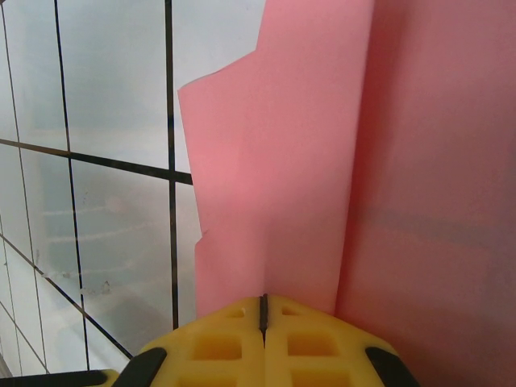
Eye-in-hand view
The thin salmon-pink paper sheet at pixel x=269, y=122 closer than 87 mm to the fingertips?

yes

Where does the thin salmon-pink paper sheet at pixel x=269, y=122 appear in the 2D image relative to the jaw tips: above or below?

above

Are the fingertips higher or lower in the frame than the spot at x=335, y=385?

higher

